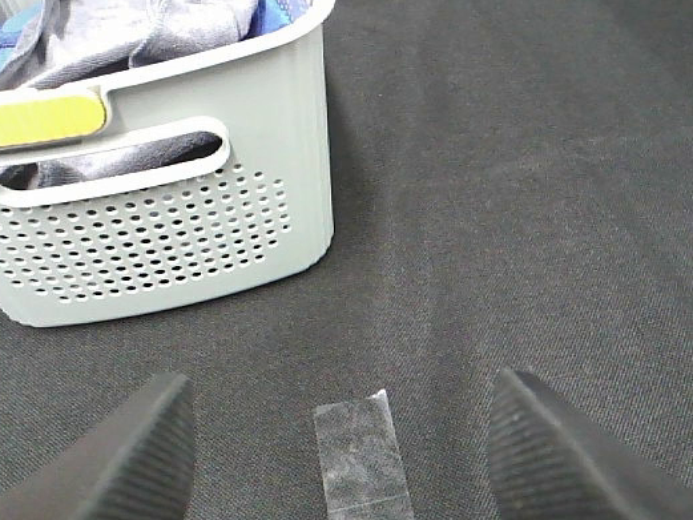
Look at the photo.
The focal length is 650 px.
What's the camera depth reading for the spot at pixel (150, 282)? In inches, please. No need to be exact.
16 inches

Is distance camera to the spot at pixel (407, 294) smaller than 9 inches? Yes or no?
no

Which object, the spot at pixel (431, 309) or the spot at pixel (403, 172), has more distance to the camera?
the spot at pixel (403, 172)

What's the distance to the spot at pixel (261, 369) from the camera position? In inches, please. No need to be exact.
16 inches

